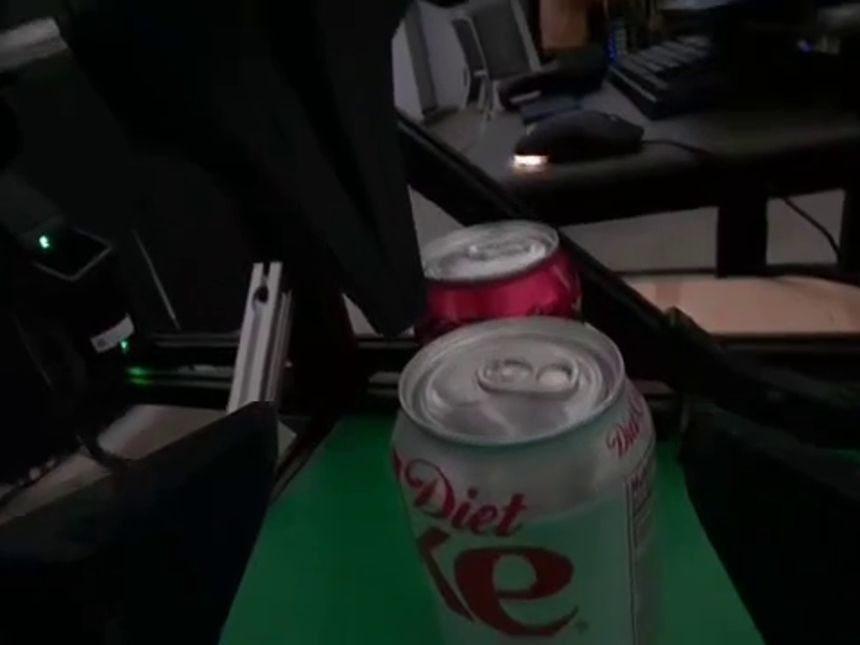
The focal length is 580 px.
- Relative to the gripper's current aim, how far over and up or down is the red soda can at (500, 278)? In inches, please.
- In its own frame, the gripper should go toward the red soda can at (500, 278) by 0.7 inches to the right and 0.1 inches up.
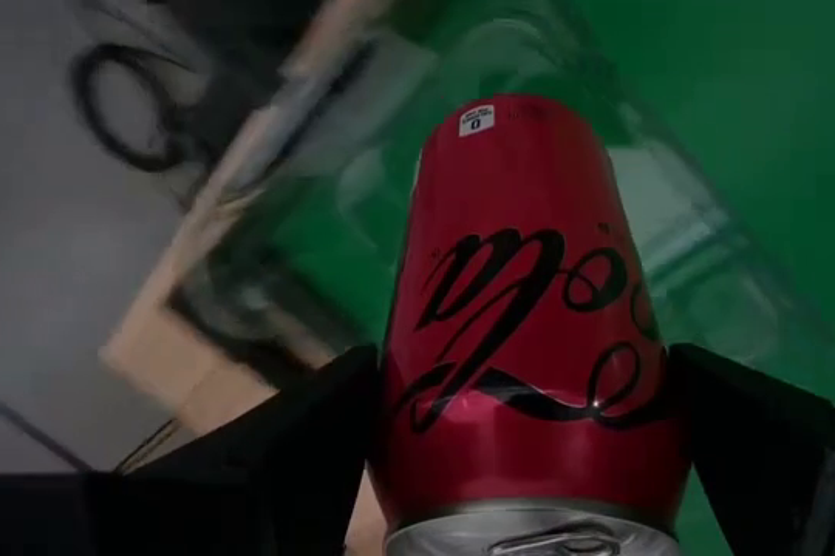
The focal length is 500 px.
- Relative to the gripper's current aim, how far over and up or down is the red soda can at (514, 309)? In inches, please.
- In its own frame, the gripper should go toward the red soda can at (514, 309) by 0.1 inches to the left and 0.9 inches up.
